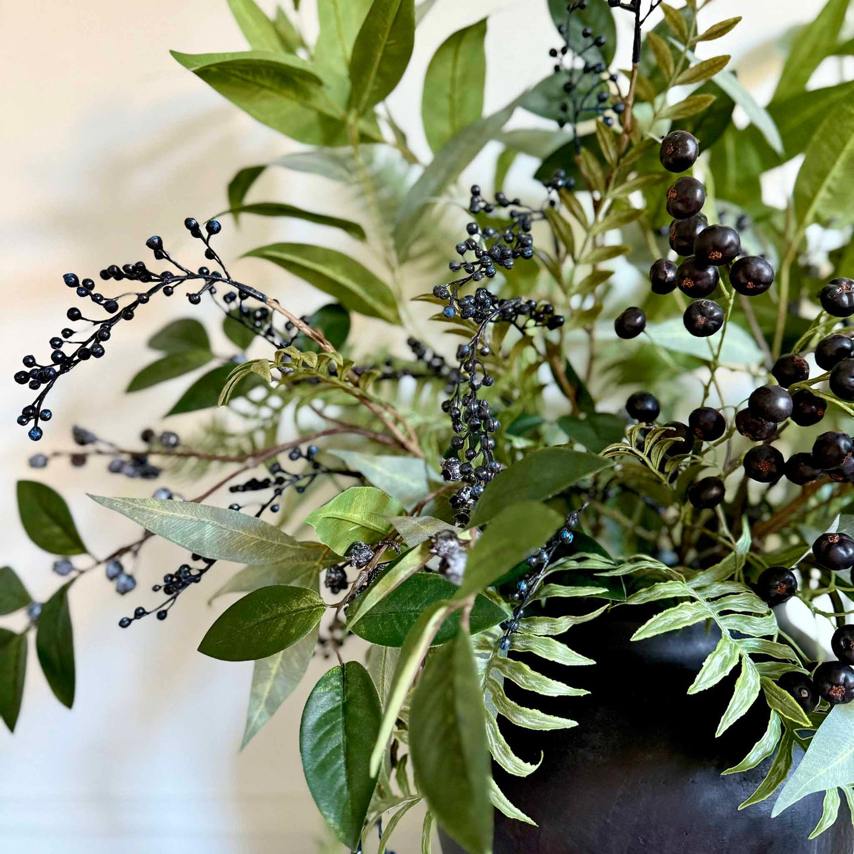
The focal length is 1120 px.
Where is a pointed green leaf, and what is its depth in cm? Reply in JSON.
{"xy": [263, 623], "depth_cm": 58.8}
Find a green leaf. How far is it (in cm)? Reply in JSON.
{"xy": [205, 528], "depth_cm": 60.6}
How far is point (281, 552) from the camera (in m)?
0.632
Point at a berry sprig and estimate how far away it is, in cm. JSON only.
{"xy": [137, 299], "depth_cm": 58.9}
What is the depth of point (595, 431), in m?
0.739
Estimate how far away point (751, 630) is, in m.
0.616
